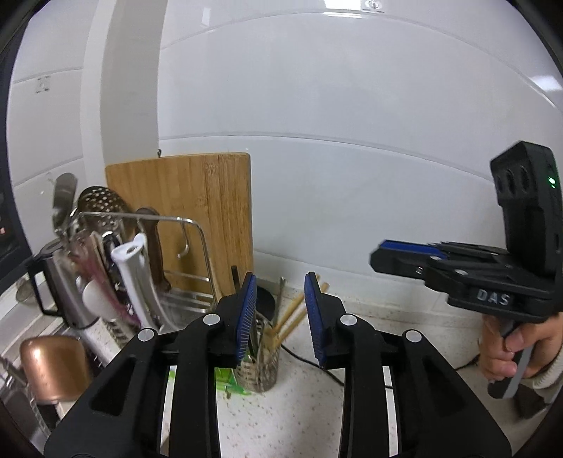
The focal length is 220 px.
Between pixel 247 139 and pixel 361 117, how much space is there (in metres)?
0.250

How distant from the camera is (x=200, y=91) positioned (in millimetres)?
439

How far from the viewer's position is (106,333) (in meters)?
0.402

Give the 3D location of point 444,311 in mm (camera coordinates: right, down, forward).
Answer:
(470, 231, 450)

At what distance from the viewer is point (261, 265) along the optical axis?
598mm

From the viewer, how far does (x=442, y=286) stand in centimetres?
10.5

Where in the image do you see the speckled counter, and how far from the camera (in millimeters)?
[299, 416], 298 millimeters

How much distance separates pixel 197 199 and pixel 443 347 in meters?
0.665

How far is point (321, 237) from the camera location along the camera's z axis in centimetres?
49.9

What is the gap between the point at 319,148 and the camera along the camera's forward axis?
412mm

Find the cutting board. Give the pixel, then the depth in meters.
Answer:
(197,211), 0.262 meters

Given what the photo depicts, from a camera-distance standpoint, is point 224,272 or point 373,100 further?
point 373,100

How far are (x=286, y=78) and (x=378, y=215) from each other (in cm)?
34.7

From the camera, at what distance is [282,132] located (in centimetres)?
42.6

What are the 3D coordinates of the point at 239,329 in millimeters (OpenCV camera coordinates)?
(-15, 39, 78)

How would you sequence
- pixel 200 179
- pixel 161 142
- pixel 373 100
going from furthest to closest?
pixel 161 142 > pixel 373 100 > pixel 200 179

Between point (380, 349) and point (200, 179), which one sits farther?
point (200, 179)

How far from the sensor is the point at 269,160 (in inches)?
18.24

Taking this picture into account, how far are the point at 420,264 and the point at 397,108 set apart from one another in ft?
1.136
